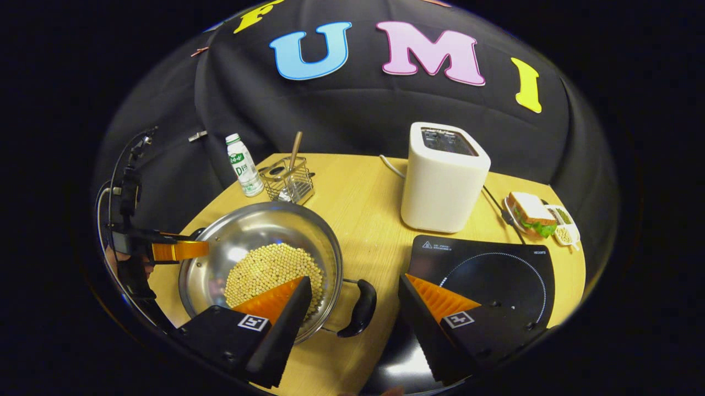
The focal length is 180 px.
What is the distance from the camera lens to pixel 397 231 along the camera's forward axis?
31.3 centimetres

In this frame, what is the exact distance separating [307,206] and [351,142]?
39.3cm

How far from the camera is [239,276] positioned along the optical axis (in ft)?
0.726

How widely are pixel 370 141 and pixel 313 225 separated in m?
0.513

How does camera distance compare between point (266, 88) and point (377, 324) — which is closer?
point (377, 324)

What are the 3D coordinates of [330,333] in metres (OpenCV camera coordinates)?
(-0.030, 0.200, 0.173)

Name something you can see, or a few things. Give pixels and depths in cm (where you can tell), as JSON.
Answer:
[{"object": "black induction cooktop", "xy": [485, 275], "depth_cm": 16.6}, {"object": "white toaster", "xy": [443, 176], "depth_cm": 22.2}, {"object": "pot", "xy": [248, 226], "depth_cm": 27.4}, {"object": "sandwich", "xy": [531, 212]}]

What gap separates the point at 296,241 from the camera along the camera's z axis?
0.886ft

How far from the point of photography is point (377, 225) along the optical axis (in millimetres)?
332

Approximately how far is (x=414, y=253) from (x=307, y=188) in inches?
11.43

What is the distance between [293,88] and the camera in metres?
0.496

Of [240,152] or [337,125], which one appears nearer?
[240,152]

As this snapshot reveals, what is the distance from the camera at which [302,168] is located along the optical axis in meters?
0.404

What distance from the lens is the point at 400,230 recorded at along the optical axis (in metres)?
0.316

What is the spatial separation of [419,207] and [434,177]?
67mm

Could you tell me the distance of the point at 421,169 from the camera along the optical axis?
23.2 cm

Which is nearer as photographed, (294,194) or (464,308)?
(464,308)

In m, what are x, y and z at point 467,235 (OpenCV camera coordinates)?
(0.220, 0.072, 0.280)
